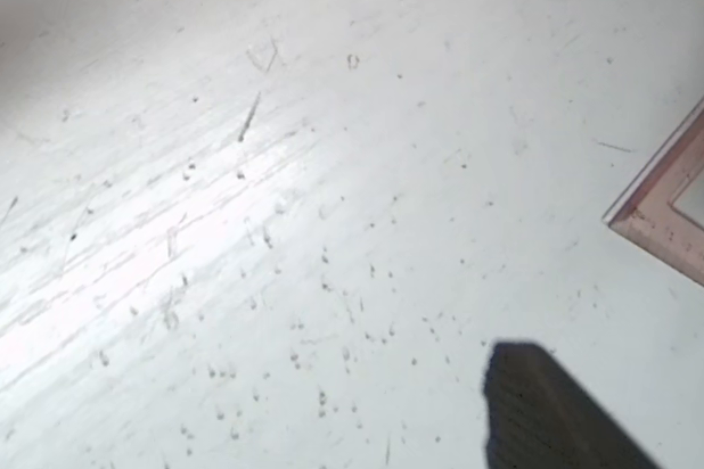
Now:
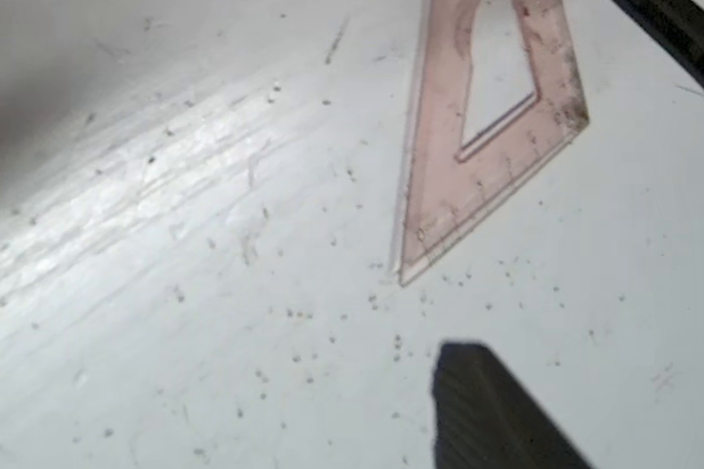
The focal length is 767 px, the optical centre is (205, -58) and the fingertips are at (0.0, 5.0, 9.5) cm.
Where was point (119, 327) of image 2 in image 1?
[46, 389]
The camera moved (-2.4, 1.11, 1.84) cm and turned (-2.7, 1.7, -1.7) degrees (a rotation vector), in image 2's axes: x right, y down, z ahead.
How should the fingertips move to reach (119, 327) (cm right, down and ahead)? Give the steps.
Match in image 1: (46, 389)
Lens distortion: small
Without the rotation = (46, 389) rotated by (2.7, -1.7, 1.7) degrees = (14, 340)
Shift in x = 14 - 119 = -105 px
Pixels from centre = 14 - 205 = -191 px
Depth = (focal length × move right - pixels from centre × move ahead) / shift = (767 × (-2.4) - (-191) × 1.84) / (-105) = (-1840.8 - (-351.44)) / (-105) = -1489.36 / (-105) = 14.2 cm
Right of the camera ≈ -1.6 cm
Down from the camera ≈ 6.7 cm
Offset = (right, down, depth) - fingertips = (-1.6, 6.7, 14.2) - (0.0, 5.0, 9.5) = (-1.6, 1.7, 4.7) cm
Between the fingers? no
